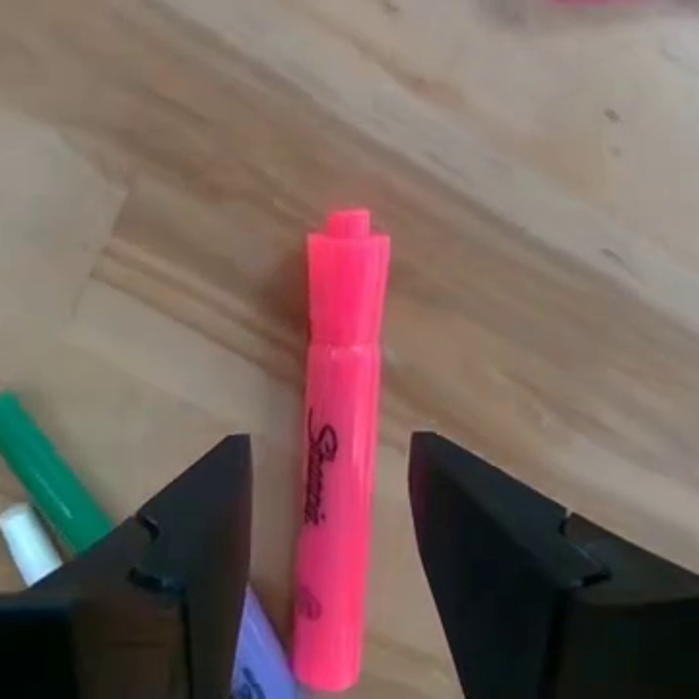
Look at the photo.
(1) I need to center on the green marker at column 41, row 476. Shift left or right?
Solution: Left
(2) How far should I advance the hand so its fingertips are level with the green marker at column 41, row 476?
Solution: About 3.4 cm
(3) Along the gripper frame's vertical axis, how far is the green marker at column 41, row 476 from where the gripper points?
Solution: 2.4 cm down
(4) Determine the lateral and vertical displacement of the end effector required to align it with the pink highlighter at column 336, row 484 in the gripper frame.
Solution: 0.4 cm to the right, then 2.6 cm down
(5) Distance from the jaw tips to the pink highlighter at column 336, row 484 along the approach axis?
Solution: About 3.3 cm
